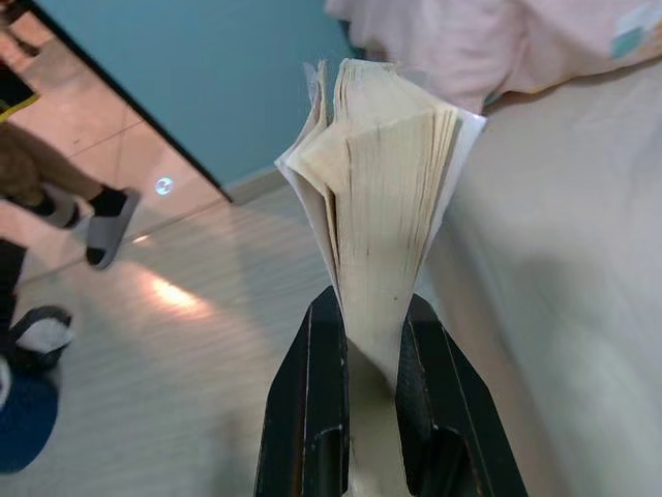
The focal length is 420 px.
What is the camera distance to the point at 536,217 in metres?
0.29

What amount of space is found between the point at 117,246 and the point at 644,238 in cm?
120.5

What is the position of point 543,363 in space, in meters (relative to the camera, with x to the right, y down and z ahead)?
(0.127, 0.073, 0.247)

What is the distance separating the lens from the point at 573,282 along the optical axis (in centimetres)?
26.3

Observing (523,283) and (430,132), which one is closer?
(430,132)

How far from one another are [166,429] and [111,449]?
0.437ft

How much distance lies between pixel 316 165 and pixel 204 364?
34.68 inches

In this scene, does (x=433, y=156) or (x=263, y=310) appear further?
(x=263, y=310)

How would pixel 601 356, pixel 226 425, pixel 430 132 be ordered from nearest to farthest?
1. pixel 430 132
2. pixel 601 356
3. pixel 226 425

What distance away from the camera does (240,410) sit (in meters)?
0.80

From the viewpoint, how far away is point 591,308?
252 mm

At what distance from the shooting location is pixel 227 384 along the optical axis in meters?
0.83

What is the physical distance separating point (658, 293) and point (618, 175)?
3.49 inches

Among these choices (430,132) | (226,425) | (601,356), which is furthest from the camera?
(226,425)

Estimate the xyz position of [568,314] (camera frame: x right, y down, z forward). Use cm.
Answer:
(14.6, 4.5, 25.5)

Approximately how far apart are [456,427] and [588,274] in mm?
243

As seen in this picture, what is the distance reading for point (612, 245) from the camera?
0.869 feet

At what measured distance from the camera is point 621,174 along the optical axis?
0.939ft

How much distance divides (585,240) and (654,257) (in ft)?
0.12

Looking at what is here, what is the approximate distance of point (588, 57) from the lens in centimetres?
28.9

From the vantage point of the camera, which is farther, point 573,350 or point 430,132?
point 573,350

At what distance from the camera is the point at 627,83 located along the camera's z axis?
0.32 metres

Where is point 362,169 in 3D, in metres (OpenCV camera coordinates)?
(0.005, -0.012, 0.071)
